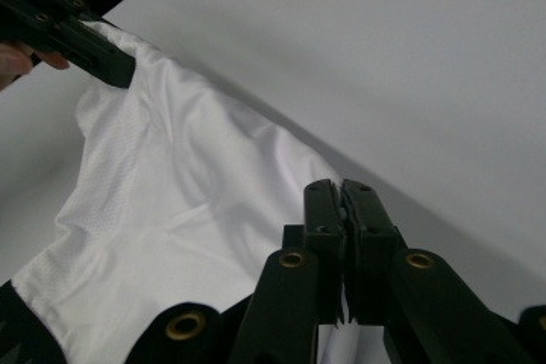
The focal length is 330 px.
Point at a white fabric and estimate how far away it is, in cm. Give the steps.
Pixel: (197, 172)
Endpoints: (61, 342), (219, 94)
Size in the image = √((219 − 61)² + (342 − 94)²) = 294 px
Physical size ≈ 16.4 cm
Distance from the camera = focal length × physical size / size in the image = 330 × 16.4 / 294 = 18.4 cm
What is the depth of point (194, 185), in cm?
18.8
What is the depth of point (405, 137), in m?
0.188
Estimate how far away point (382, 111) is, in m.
0.203
